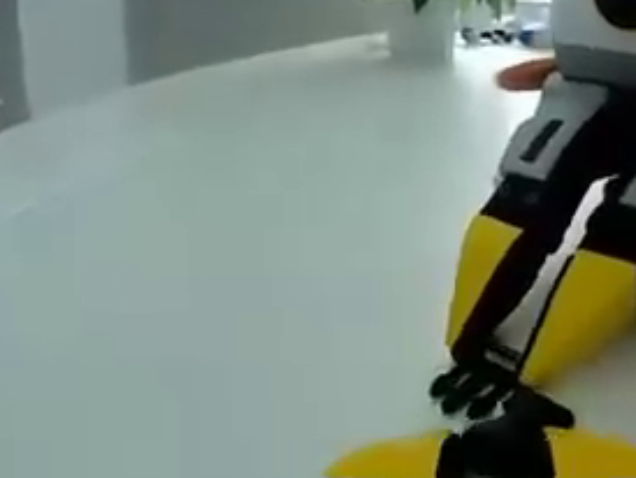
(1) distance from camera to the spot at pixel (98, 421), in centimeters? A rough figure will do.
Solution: about 15 centimeters
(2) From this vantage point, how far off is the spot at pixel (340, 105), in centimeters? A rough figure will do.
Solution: about 54 centimeters
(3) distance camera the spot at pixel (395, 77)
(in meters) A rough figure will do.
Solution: about 0.70 meters
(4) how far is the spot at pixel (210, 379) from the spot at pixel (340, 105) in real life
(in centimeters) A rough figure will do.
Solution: about 42 centimeters
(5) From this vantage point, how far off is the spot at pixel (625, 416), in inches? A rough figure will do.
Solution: about 5 inches
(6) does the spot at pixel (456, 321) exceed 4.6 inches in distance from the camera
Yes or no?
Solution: yes
